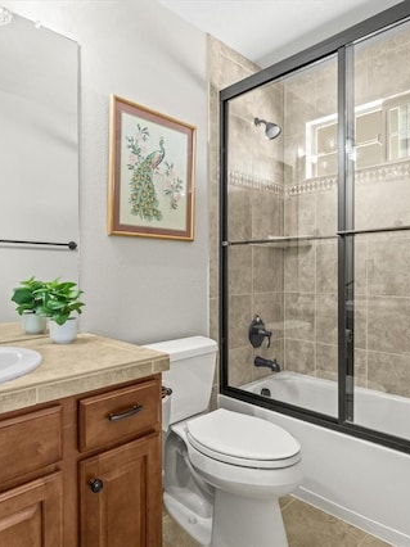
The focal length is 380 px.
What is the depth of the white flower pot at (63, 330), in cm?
136.1
